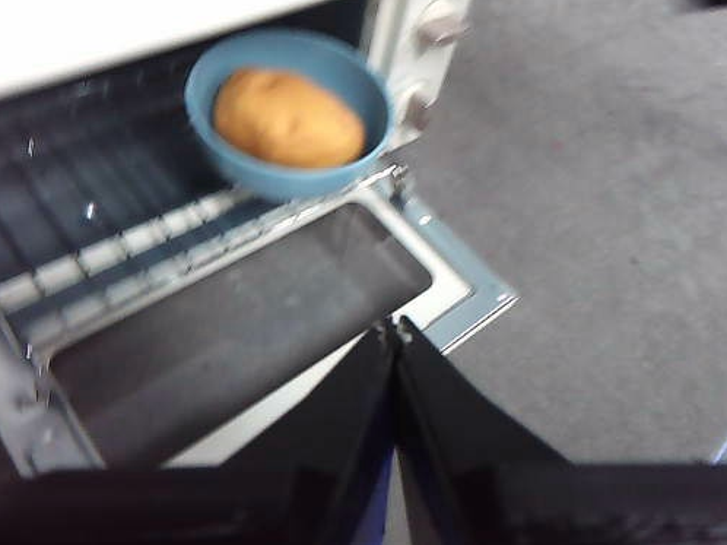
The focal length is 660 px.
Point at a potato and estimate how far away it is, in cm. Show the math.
Location: (273, 114)
Edges: (215, 102), (364, 135)
Size in pixels = √((364 - 215)² + (135 - 102)²) = 153 px
Actual size ≈ 9.4 cm
Distance = focal length · actual size / size in pixels = 660 · 9.4 / 153 = 40.5 cm
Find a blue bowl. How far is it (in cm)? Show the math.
Location: (326, 60)
Edges: (199, 134), (384, 88)
Size in pixels = √((384 - 199)² + (134 - 88)²) = 191 px
Actual size ≈ 11.8 cm
Distance = focal length · actual size / size in pixels = 660 · 11.8 / 191 = 40.8 cm
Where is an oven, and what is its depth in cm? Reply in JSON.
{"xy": [135, 311], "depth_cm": 43.5}
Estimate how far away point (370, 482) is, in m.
0.094
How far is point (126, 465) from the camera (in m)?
0.375
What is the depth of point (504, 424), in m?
0.087
